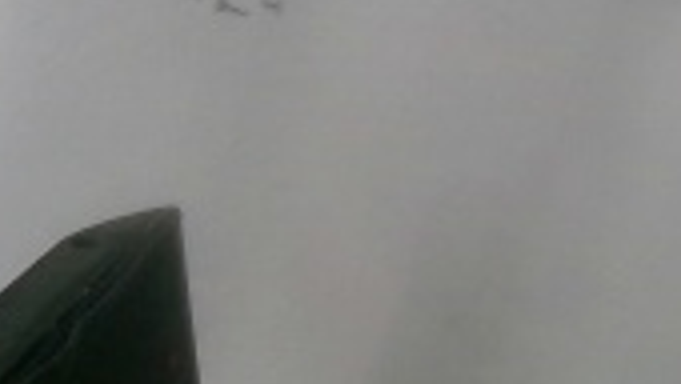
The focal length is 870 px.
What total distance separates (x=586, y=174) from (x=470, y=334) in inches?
1.87

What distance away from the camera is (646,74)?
0.644 feet

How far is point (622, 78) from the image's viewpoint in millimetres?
197

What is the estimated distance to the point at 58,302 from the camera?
0.081m

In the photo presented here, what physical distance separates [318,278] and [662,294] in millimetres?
83

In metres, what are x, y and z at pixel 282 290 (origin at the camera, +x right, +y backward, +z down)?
(-0.013, -0.212, 0.024)

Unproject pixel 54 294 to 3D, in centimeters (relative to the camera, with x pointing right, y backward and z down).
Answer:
(-2.6, -8.3, 0.9)

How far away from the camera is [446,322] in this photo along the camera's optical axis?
0.208 meters

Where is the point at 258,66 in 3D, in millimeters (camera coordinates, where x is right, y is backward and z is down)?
(-18, -207, -29)

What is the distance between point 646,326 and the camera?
20.3 cm

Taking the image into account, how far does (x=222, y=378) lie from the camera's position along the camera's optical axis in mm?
217

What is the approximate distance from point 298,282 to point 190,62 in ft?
0.189

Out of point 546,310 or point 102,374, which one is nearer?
point 102,374

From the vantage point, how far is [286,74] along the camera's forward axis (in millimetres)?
207

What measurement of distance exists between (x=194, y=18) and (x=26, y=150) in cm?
5.1

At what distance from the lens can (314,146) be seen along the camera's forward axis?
20.8cm

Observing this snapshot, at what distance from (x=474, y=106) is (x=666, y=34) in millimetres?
48

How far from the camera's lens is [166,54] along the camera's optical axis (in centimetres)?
20.9
